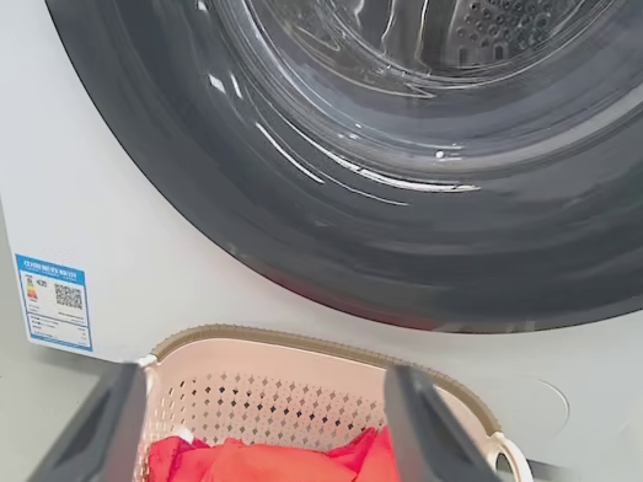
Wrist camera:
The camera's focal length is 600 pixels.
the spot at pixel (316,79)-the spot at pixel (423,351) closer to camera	spot at pixel (316,79)
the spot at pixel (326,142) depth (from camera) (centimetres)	41
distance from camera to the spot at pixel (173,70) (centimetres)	39
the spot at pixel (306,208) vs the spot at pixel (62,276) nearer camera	spot at pixel (306,208)
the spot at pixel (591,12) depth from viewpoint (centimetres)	39
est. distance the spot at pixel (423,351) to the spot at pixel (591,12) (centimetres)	26
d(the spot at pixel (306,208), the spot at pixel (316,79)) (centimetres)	8
